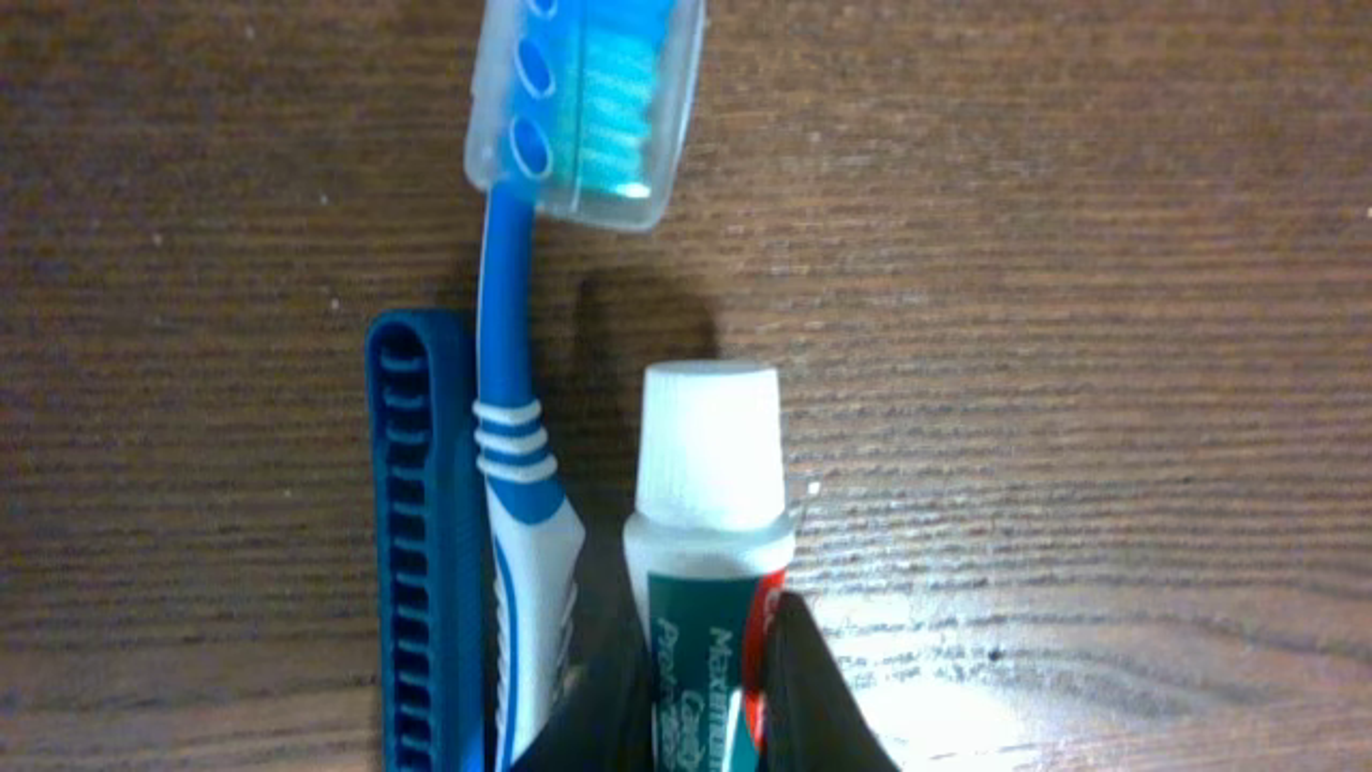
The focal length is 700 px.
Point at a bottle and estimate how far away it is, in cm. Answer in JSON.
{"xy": [708, 528], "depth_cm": 7.6}
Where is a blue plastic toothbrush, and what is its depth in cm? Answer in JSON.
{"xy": [584, 84], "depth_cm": 7.5}
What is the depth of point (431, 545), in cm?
8.3
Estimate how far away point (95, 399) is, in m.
0.087
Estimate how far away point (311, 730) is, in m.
0.096
